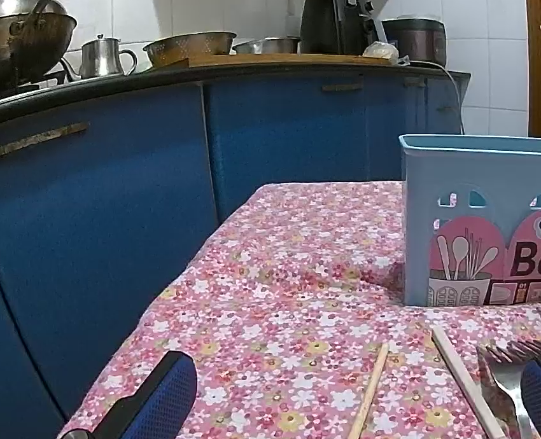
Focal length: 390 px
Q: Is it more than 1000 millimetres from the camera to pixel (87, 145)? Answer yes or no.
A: No
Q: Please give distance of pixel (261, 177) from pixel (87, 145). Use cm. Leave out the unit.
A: 34.6
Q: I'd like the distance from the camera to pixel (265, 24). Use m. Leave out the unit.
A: 1.315
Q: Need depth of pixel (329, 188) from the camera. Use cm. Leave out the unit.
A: 55.6
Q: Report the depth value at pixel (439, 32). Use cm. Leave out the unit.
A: 129.5
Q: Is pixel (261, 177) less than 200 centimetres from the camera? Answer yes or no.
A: Yes
